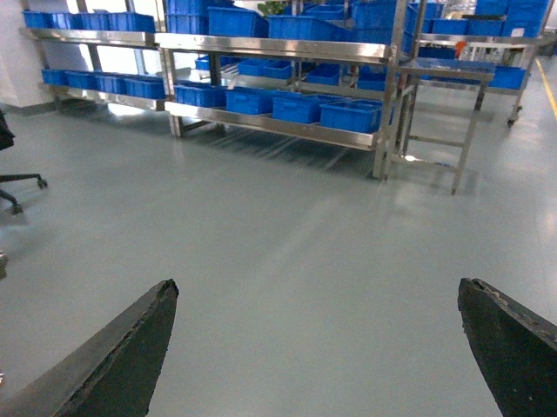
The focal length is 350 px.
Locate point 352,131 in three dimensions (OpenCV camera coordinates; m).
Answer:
(0.450, -0.567, 2.333)

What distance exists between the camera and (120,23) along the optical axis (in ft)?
9.35

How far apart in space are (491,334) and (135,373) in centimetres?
8.5

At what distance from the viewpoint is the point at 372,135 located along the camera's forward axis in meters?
2.29

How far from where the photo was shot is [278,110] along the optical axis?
2.60m

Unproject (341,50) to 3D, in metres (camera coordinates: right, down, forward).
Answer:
(0.347, -1.010, 2.118)

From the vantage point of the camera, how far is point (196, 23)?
2.53m

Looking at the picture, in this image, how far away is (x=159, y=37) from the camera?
8.951 ft

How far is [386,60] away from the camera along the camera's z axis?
6.978 ft

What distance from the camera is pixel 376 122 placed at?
2.43 meters

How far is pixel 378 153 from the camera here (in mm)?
2438

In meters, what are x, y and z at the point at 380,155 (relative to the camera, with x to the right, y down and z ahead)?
(0.672, -0.424, 2.444)

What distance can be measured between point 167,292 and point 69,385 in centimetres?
3.2

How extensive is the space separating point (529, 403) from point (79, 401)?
0.296ft

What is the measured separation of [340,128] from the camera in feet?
7.78

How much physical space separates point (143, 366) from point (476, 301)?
0.09 meters

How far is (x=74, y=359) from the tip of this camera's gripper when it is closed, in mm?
60
